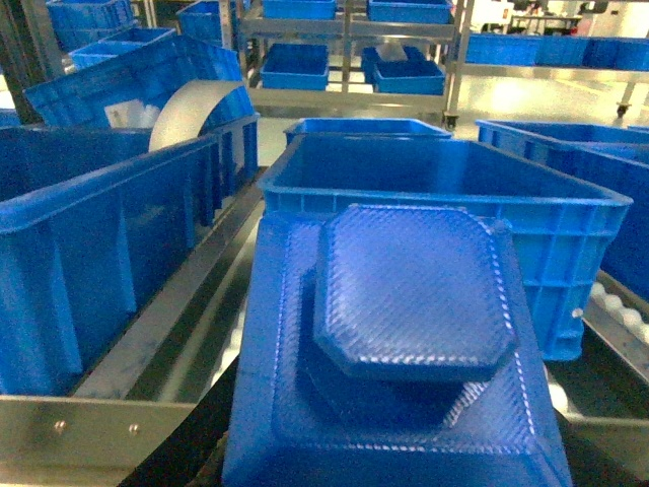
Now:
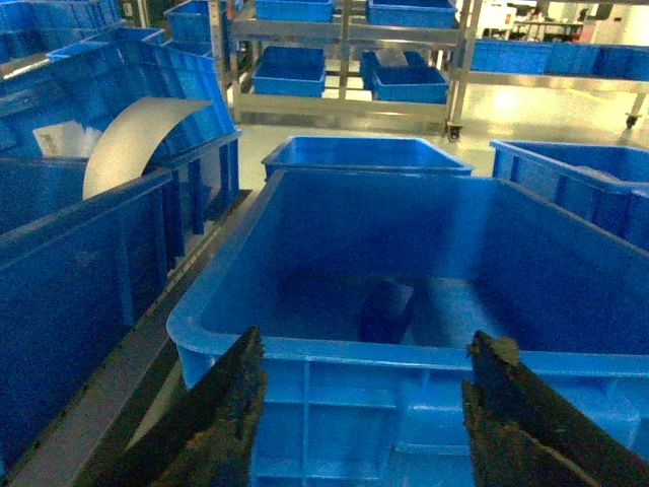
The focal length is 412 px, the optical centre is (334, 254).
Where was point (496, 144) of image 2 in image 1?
[479, 122]
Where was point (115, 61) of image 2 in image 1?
[170, 52]
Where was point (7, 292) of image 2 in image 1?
[137, 194]
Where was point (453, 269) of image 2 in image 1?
hidden
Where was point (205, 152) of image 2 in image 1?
[235, 127]
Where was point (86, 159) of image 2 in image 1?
[148, 128]
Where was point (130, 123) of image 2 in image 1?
[186, 97]
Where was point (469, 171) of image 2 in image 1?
[448, 136]
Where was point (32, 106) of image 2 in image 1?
[105, 88]
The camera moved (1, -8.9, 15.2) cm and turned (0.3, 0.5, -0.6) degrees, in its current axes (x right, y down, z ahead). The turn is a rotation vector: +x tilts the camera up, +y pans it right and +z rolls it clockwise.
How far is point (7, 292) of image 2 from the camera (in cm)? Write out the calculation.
Same point in image 1: (137, 194)
Lens distortion: small
Without the rotation = (137, 194) rotated by (-0.3, -0.5, 0.6) degrees = (133, 194)
Parallax in x = 133 - 7 = 126 px
Pixels from centre = 133 - 334 = -201 px
Depth = (focal length * move right - pixels from centre * move ahead) / parallax = (412 * 1 - (-201) * 15.2) / 126 = (412 - (-3055.2)) / 126 = 3467.2 / 126 = 27.5 cm
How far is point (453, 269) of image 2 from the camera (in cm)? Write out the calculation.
Same point in image 1: hidden, so can't triangulate
Depth by eye ~ 60.3 cm
